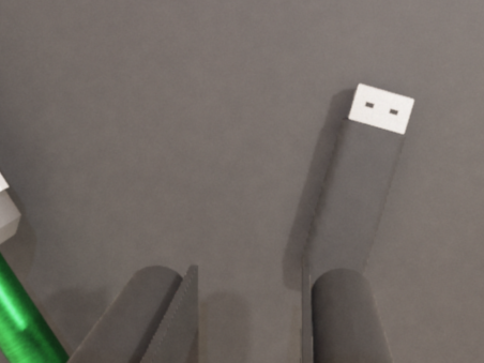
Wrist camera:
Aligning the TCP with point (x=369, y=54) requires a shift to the right.
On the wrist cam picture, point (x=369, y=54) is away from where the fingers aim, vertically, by 2.1 in up.
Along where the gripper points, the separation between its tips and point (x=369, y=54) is 1.1 in.
